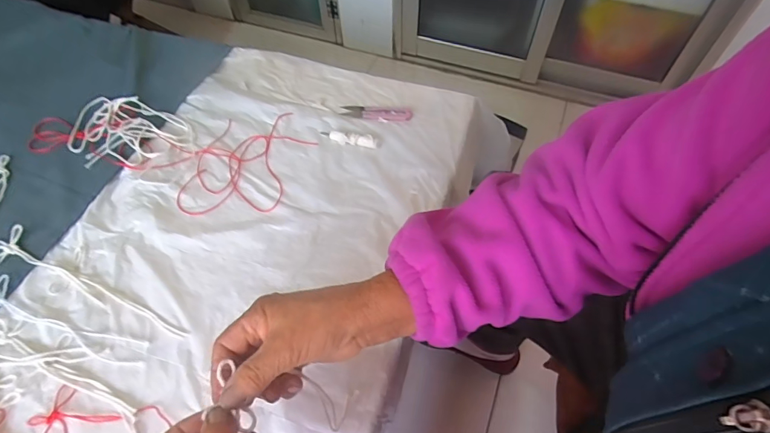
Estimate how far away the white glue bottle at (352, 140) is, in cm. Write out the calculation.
Opposite edges: (320, 134), (377, 142)
Physical size across the view ≈ 7.7 cm
Apparent size = √((377 - 320)² + (142 - 134)²) = 58 px
Focal length ≈ 410 px
Depth = focal length · physical size / apparent size = 410 · 7.7 / 58 = 54.4 cm
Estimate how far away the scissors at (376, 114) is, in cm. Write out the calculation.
Opposite edges: (340, 112), (413, 115)
Physical size across the view ≈ 10.4 cm
Apparent size = √((413 - 340)² + (115 - 112)²) = 73 px
Depth = focal length · physical size / apparent size = 410 · 10.4 / 73 = 58.4 cm
